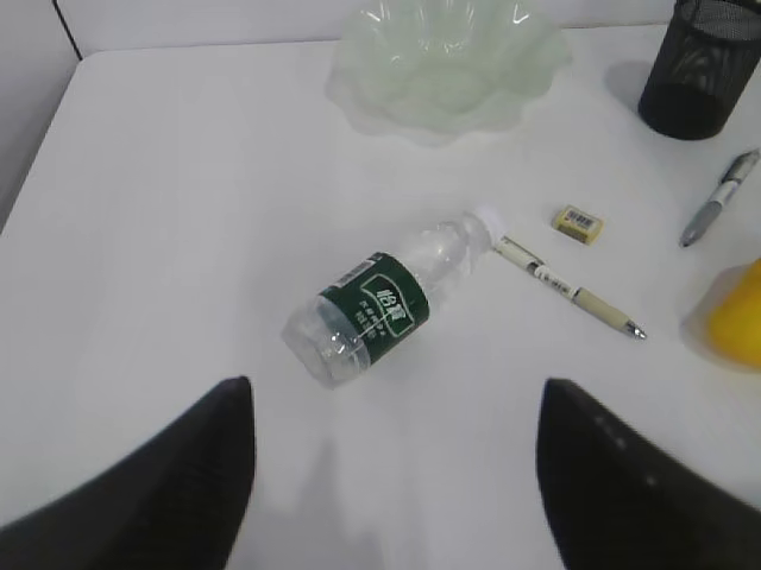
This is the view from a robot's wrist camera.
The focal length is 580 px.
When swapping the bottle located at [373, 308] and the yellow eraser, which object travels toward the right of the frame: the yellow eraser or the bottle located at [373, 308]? the bottle
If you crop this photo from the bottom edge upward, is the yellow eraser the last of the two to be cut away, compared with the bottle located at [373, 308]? yes
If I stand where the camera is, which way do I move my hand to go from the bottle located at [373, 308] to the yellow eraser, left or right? right
